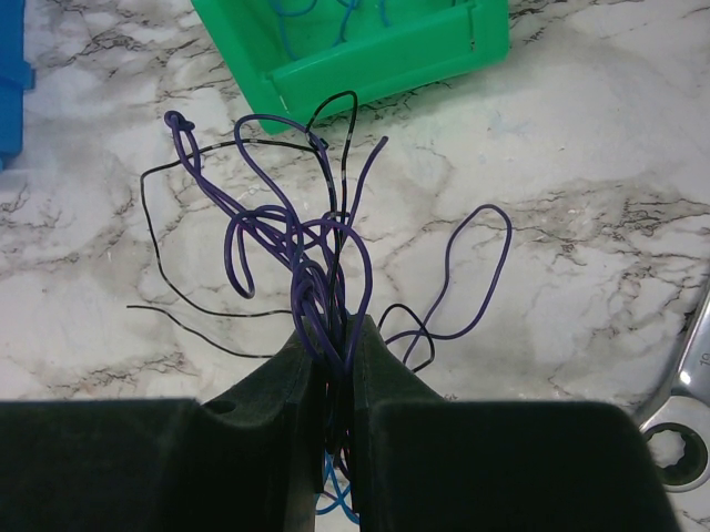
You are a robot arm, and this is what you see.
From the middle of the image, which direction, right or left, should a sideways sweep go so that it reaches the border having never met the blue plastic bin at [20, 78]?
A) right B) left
A) right
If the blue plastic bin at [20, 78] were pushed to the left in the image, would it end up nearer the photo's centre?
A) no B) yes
A) no
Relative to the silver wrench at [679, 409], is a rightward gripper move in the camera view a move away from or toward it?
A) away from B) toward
B) toward
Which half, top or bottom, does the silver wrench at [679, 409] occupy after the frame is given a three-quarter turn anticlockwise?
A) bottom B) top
A) bottom
